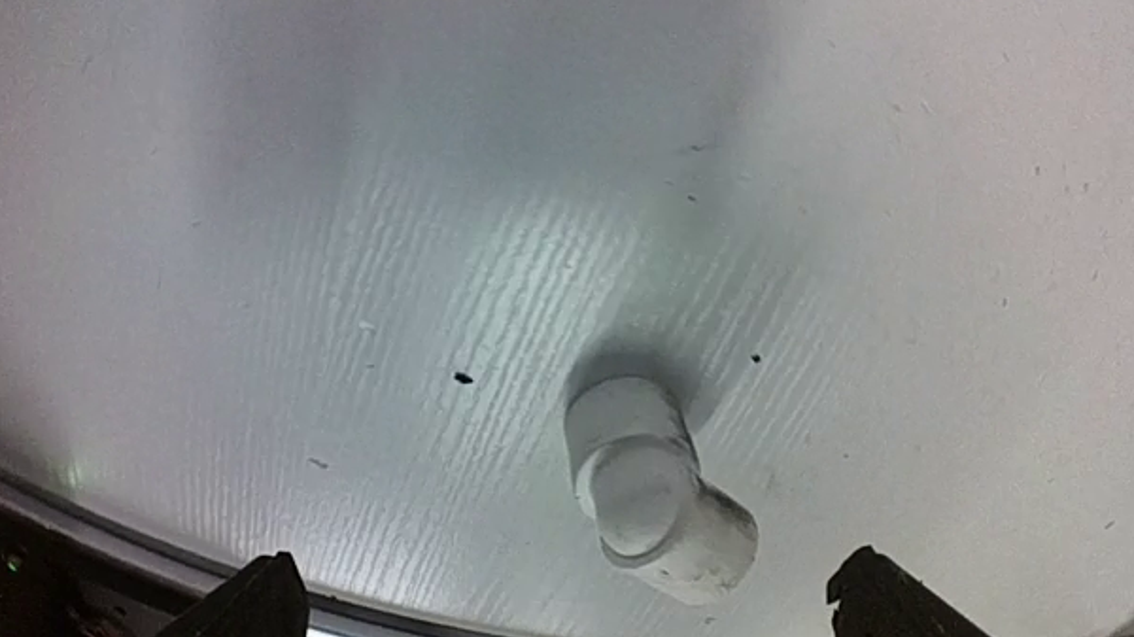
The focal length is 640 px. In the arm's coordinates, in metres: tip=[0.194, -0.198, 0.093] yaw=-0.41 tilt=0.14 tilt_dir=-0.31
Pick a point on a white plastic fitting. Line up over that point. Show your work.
White plastic fitting: pixel (671, 532)
Spot straight below the gripper: (531, 309)
Offset right in the picture ≈ 0.029 m
Offset up in the picture ≈ -0.036 m
Picture right, in the arm's axes = (cos(yaw), sin(yaw)) = (cos(-0.41), sin(-0.41)) = (0.917, -0.399)
Picture up, in the arm's axes = (-sin(yaw), cos(yaw)) = (0.399, 0.917)
Move = offset right · picture right + offset up · picture up = 0.029 · (0.917, -0.399) + (-0.036) · (0.399, 0.917) = (0.012, -0.045) m
New position = tip + move = (0.194, -0.198) + (0.012, -0.045) = (0.206, -0.243) m
Length of the move = √(0.012² + (-0.045)²) = 0.047 m
Lined up before the move (within 0.02 m)? 0.047 ≥ 0.02, so no
